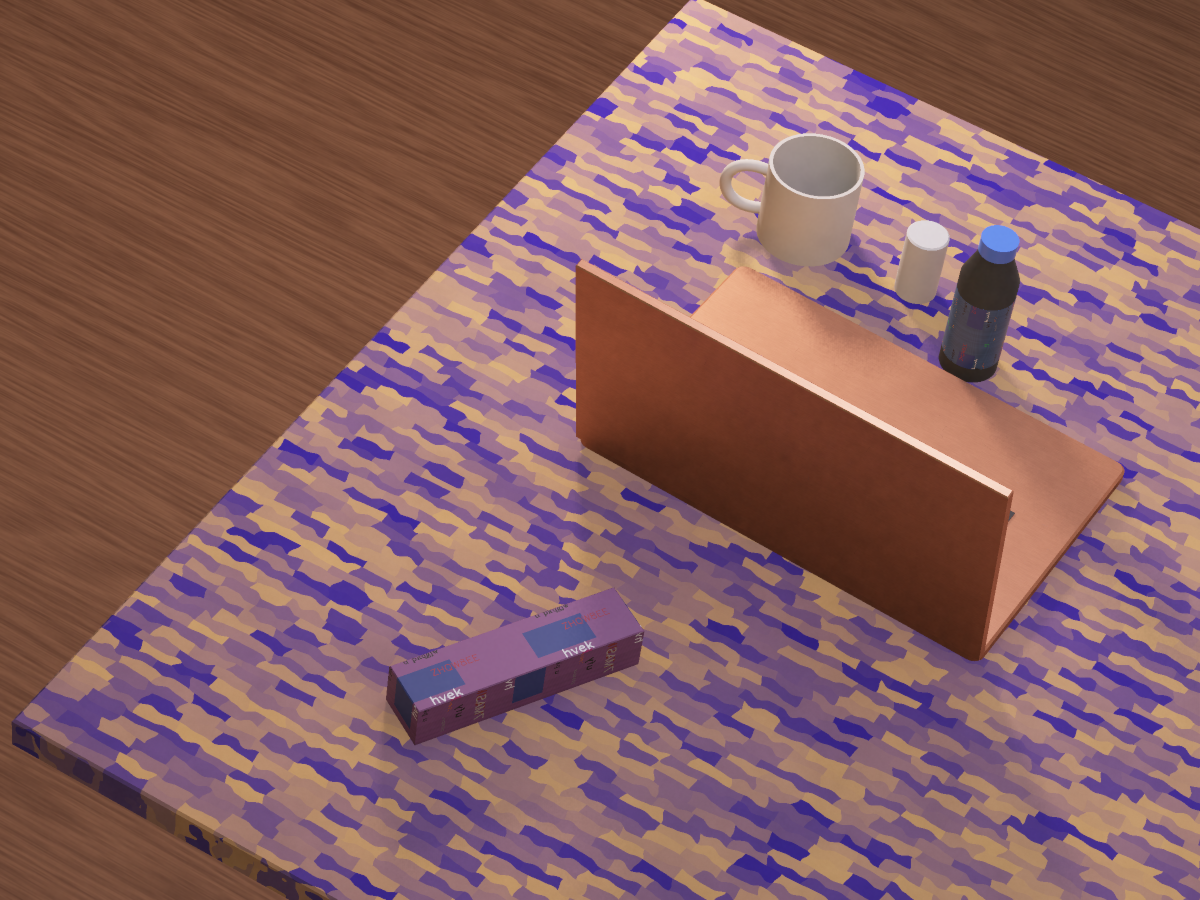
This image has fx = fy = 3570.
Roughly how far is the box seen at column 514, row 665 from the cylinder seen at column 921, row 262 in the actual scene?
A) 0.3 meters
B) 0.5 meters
B)
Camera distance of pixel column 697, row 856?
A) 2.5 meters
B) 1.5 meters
A)
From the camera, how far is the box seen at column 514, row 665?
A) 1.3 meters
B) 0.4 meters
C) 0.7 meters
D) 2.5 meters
D)
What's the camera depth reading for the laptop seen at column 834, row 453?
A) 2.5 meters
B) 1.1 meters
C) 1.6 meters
A)
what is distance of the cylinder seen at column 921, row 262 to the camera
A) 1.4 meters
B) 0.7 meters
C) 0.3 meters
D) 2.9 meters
D)
